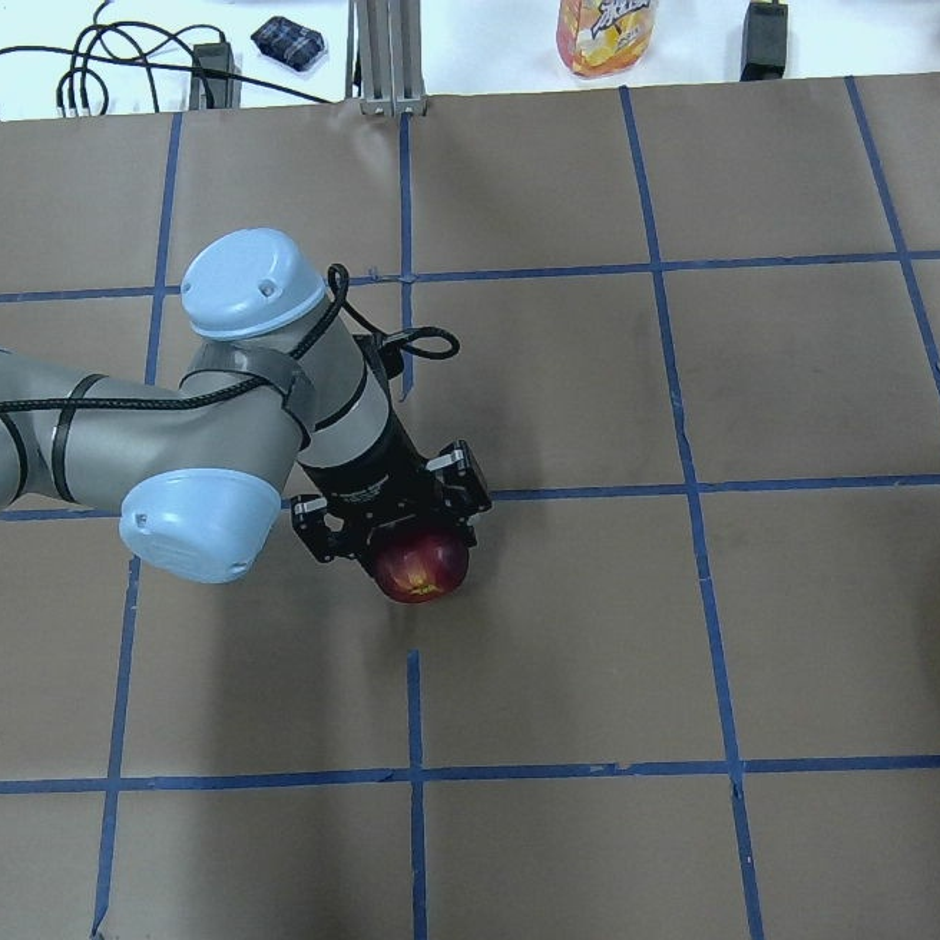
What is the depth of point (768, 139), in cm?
103.3
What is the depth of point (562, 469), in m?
0.893
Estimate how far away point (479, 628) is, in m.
0.832
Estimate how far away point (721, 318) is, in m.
0.945
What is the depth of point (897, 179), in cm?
99.5
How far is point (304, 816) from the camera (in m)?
0.774
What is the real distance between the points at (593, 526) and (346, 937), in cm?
38.9
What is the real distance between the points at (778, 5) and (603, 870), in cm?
104.0
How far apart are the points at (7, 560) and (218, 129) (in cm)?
52.0
